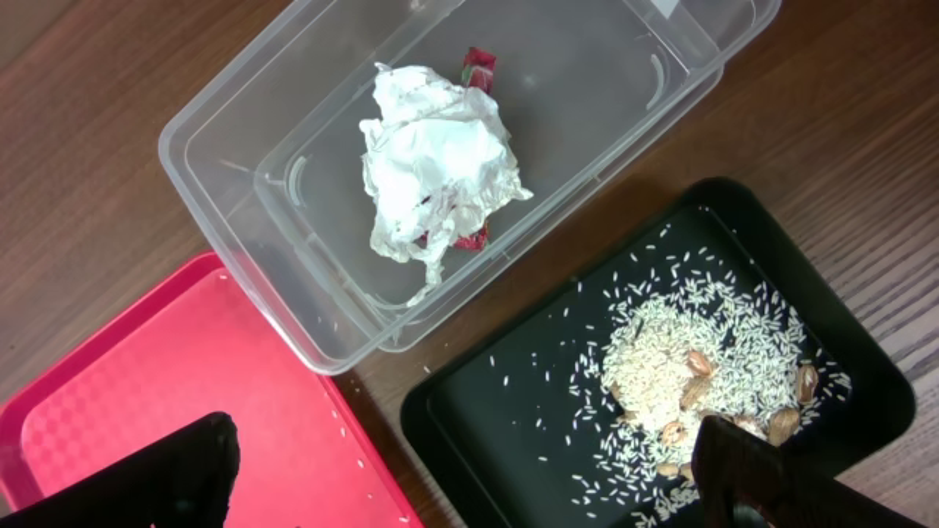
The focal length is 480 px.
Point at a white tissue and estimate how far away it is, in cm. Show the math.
Position in the image: (437, 159)
Opposite edges: (370, 194), (507, 141)
Apparent span = √((507 − 370)² + (194 − 141)²) = 147 px
Real span ≈ 9.9 cm
Distance from the camera = focal length × real span ÷ apparent span = 480 × 9.9 ÷ 147 = 32.3 cm
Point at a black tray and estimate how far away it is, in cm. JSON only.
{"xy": [471, 417], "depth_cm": 35.1}
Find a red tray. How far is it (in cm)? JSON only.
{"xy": [191, 358], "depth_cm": 38.7}
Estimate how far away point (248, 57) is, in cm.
27.7
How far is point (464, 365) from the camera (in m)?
0.352
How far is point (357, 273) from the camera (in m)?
0.366
